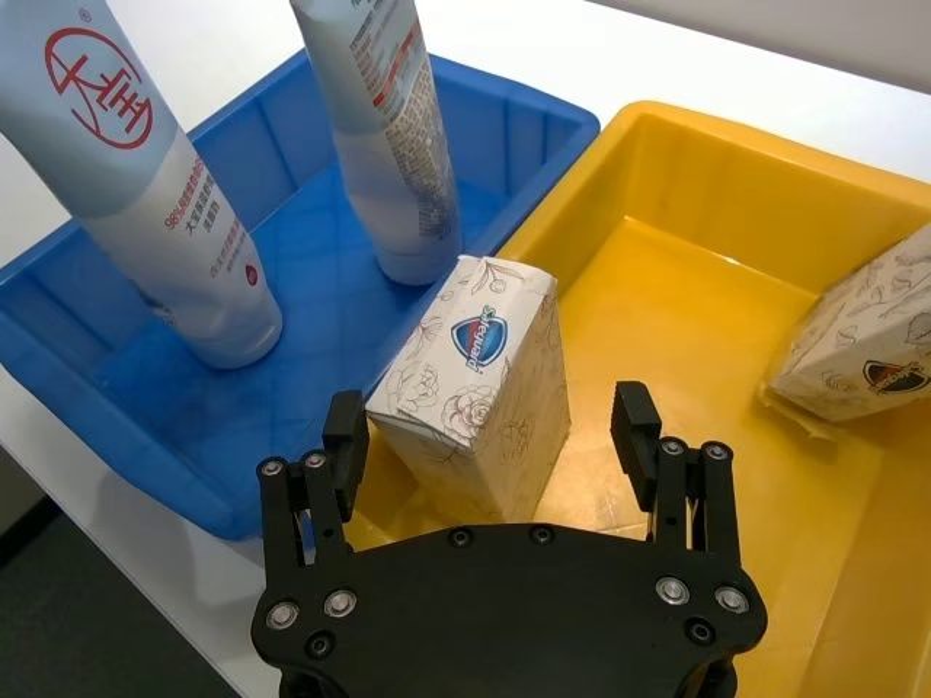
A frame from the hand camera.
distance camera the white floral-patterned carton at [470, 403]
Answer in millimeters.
142
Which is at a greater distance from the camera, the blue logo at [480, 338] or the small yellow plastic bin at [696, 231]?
small yellow plastic bin
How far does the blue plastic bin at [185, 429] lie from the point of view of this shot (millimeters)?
274
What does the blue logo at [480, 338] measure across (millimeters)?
16
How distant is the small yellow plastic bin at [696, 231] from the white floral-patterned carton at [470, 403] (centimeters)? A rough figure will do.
20
